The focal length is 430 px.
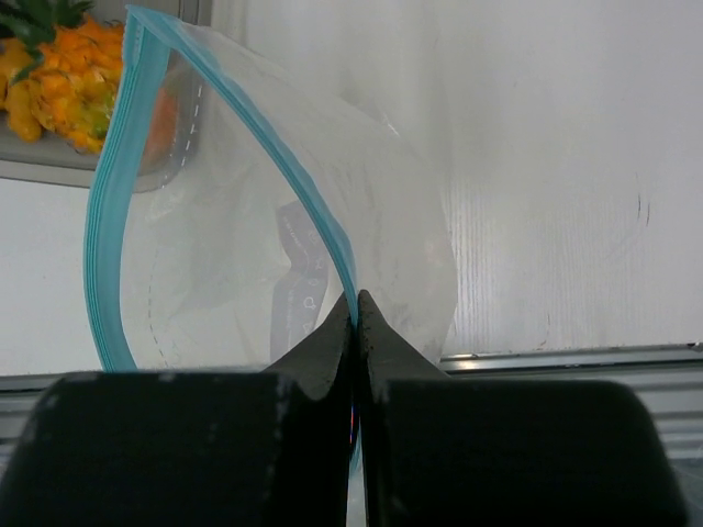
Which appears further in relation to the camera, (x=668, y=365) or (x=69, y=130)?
(x=668, y=365)

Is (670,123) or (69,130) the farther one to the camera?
(670,123)

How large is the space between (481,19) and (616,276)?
0.916 feet

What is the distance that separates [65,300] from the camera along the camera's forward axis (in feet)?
1.45

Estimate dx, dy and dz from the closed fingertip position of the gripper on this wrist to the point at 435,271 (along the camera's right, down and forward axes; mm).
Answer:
(85, 0, 253)

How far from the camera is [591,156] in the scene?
40.3cm

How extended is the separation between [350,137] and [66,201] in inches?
11.53

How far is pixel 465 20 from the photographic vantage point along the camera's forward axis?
1.307 ft

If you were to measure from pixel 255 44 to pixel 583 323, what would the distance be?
418 millimetres

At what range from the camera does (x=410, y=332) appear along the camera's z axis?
1.293 ft

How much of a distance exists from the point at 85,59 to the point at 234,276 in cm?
21.0

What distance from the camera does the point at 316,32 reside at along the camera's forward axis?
0.40 m

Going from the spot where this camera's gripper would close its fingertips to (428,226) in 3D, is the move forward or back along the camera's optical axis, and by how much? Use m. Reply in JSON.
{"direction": "forward", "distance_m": 0.251}

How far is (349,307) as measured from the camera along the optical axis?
0.13m

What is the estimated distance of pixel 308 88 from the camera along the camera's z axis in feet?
1.33

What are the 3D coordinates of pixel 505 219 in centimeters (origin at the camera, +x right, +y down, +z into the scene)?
(15.2, -3.3, 40.4)

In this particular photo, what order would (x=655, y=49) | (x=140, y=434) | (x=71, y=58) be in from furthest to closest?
(x=655, y=49) → (x=71, y=58) → (x=140, y=434)

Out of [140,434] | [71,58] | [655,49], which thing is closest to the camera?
[140,434]

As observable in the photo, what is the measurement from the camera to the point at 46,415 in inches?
1.29

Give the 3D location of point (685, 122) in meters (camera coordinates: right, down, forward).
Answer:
(0.328, -0.125, 0.403)

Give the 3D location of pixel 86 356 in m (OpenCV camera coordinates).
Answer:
(-0.272, 0.108, 0.446)

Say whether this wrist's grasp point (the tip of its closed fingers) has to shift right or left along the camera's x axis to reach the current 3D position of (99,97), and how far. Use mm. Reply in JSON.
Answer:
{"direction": "left", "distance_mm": 186}

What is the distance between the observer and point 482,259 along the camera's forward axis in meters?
0.41

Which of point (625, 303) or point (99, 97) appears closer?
point (99, 97)

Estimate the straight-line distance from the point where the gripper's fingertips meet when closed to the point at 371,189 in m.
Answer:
0.25

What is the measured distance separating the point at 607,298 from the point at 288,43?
39.6 cm

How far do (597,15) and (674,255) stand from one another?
243 millimetres
